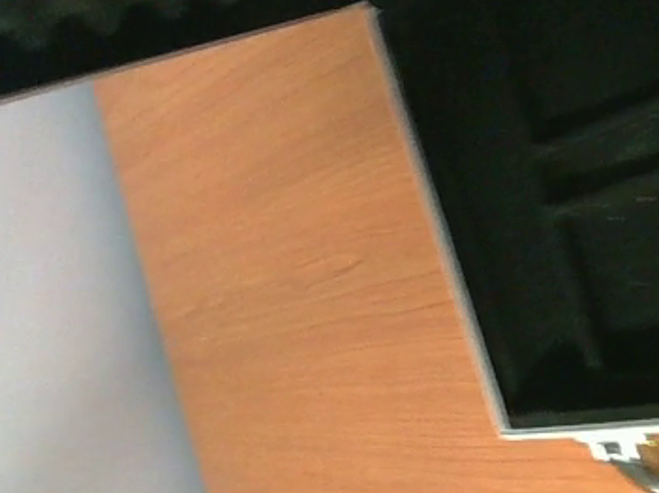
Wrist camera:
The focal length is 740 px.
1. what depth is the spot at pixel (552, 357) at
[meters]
Close to 0.305 m.
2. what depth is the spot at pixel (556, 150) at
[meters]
Close to 0.291 m.
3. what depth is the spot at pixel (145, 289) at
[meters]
Close to 0.741 m.
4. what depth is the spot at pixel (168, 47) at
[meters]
Close to 0.280 m.
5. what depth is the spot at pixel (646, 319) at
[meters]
Close to 0.276 m.
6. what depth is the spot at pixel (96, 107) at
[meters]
Close to 0.744 m.
